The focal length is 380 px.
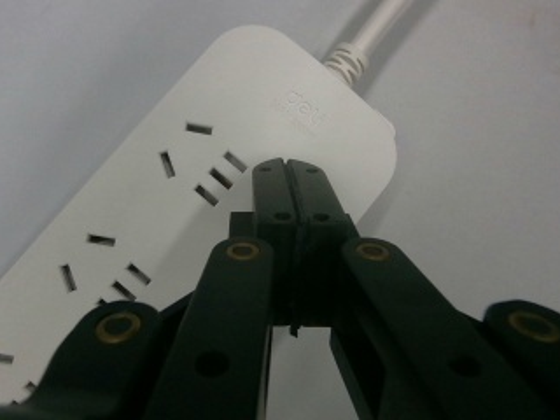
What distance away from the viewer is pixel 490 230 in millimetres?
153

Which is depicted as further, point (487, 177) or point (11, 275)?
point (487, 177)

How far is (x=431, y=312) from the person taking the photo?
0.204 ft

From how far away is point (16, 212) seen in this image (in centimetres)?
13.1

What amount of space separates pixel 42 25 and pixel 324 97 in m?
0.110

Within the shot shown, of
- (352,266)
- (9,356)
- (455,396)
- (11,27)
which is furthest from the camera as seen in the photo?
(11,27)

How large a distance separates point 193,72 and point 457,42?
0.110 metres

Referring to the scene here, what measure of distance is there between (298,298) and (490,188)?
10.8 centimetres

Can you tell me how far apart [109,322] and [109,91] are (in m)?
0.106

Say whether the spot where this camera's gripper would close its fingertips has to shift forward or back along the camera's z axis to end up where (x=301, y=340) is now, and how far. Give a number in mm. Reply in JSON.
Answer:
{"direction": "forward", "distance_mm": 33}

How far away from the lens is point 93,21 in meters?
0.139

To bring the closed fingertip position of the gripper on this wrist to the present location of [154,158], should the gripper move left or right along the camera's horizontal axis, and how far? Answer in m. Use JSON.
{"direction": "left", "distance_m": 0.034}

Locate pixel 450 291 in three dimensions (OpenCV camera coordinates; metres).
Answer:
(0.065, 0.031, 0.149)

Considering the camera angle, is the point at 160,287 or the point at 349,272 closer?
the point at 349,272

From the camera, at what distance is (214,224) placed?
0.109 metres

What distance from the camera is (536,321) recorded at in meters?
0.063

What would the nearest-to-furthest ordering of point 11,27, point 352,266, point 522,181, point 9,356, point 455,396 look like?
point 455,396, point 352,266, point 9,356, point 11,27, point 522,181

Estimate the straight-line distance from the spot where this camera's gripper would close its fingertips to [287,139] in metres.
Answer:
0.018

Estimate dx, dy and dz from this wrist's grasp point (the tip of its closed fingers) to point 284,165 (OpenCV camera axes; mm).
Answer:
(3, -9, 4)

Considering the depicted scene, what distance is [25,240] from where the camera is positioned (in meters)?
0.130

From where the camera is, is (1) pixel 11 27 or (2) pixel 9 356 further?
(1) pixel 11 27

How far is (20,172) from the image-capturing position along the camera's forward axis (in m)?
0.132

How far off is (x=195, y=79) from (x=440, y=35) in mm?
104

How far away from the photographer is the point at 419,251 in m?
0.149

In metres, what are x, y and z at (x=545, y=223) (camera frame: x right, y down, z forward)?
(0.104, 0.005, 0.156)

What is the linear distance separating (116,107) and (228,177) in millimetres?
61

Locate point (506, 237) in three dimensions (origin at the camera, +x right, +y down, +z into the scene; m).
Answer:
(0.088, 0.011, 0.153)
